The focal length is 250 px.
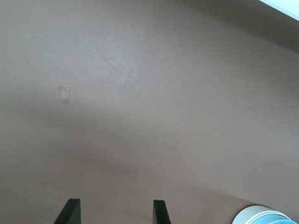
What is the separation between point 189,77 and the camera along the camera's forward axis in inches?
17.74

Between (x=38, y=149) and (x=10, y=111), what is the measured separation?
7.7 centimetres

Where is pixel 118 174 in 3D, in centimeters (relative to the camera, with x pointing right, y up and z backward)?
(-5.7, -11.4, -44.3)

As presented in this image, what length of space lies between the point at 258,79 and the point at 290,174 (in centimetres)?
20.7

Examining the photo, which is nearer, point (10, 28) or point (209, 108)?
point (10, 28)

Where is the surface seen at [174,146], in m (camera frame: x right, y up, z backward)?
(0.045, -0.063, -0.459)

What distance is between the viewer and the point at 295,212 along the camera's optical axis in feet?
1.74

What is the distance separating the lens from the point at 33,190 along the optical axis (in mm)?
414

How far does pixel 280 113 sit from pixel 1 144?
51.3cm

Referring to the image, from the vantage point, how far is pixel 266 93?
1.592 feet

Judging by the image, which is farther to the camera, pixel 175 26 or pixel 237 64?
pixel 237 64

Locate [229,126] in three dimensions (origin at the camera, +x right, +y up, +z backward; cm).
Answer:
(15.0, -2.7, -47.8)

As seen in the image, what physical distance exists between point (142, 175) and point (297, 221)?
0.35 meters

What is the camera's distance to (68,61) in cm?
40.4

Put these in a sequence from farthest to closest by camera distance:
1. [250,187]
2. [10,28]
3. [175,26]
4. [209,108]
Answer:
[250,187] → [209,108] → [175,26] → [10,28]

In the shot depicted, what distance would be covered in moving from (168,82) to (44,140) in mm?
237

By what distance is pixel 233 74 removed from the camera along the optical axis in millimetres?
467

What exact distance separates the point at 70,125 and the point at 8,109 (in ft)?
0.34

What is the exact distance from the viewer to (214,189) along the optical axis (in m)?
0.49

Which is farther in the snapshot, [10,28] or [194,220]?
[194,220]

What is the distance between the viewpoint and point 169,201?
1.541 feet

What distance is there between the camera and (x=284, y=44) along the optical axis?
481mm

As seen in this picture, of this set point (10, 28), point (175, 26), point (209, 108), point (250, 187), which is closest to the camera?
point (10, 28)
